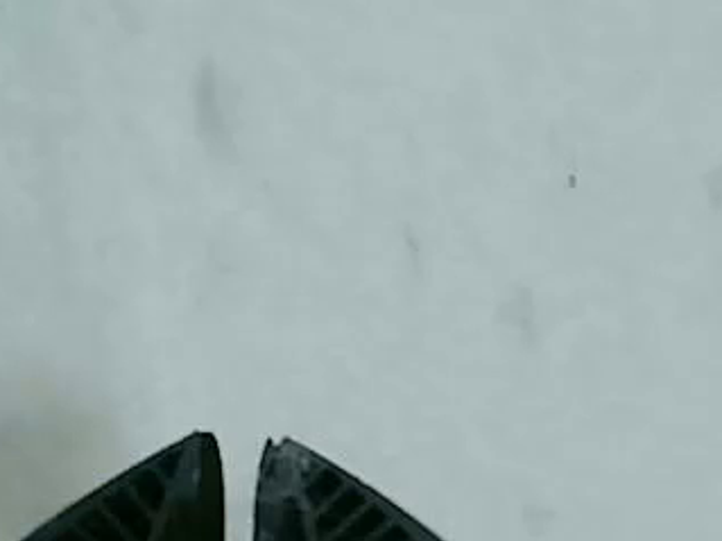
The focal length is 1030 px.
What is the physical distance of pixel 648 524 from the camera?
0.589 feet

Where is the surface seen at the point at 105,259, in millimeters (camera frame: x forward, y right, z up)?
(149, -38, 2)

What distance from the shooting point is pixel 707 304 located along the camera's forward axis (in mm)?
194

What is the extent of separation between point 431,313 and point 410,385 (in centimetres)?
1.3

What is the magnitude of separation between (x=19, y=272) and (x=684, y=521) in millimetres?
120

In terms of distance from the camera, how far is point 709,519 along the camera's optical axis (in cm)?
18.5

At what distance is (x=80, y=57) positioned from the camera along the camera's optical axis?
0.154m

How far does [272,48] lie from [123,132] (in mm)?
29

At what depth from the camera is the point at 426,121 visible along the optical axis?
177 millimetres

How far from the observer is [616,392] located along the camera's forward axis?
0.182 metres

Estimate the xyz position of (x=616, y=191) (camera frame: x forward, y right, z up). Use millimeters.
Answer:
(191, 45, 14)

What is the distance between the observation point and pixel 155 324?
0.150 m

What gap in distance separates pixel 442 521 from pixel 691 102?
0.094 meters

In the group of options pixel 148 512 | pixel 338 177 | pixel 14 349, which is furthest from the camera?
pixel 338 177

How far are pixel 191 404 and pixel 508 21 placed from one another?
90 millimetres

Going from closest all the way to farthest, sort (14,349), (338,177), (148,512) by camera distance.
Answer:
1. (148,512)
2. (14,349)
3. (338,177)

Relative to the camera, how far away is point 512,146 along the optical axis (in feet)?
0.602

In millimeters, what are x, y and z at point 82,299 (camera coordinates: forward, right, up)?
(147, -40, -4)

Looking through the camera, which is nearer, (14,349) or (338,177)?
(14,349)

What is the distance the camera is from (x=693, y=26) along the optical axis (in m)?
0.206

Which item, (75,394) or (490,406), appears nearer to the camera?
(75,394)

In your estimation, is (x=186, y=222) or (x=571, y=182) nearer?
(x=186, y=222)

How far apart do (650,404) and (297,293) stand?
6.8cm
